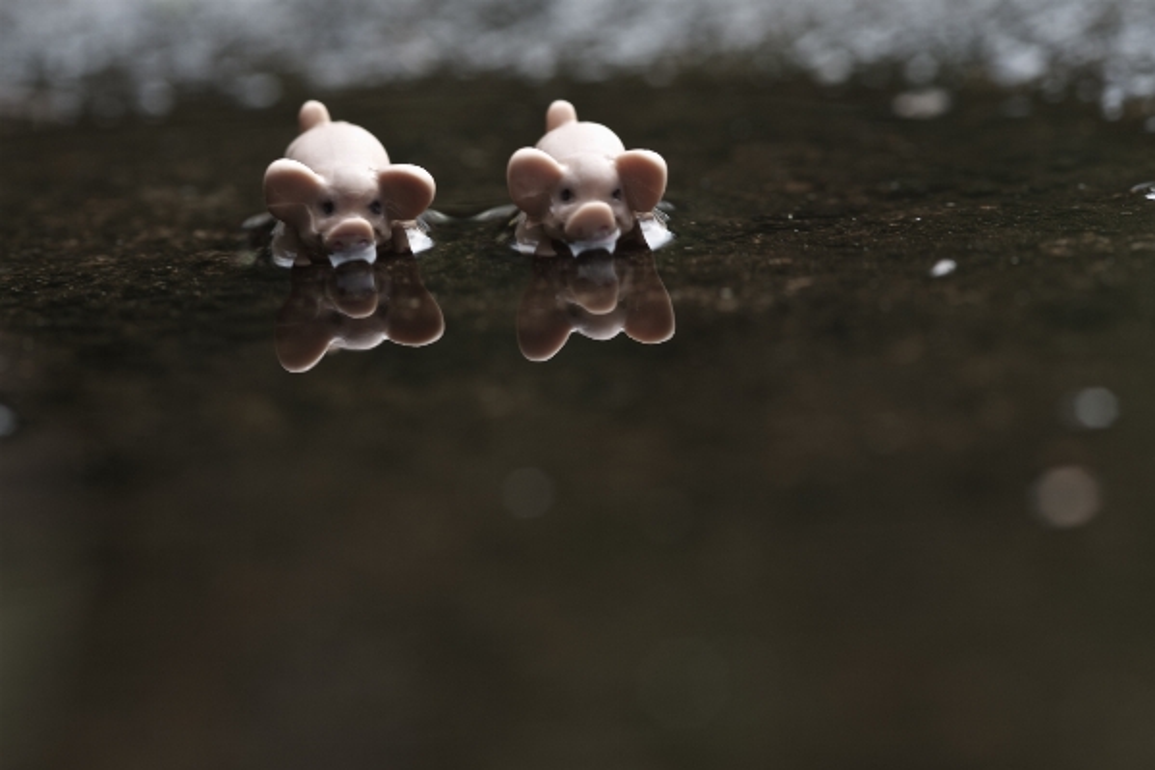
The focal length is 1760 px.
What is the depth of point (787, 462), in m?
0.134
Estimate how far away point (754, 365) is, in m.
0.146
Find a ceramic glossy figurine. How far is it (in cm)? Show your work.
Pixel: (340, 193)
Edges: (265, 182), (427, 207)
Apparent size = √((427 − 265)² + (207 − 182)²) = 164 px
Physical size ≈ 1.6 cm
Distance = focal length × physical size / apparent size = 1760 × 1.6 / 164 = 17.2 cm
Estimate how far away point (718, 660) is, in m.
0.119
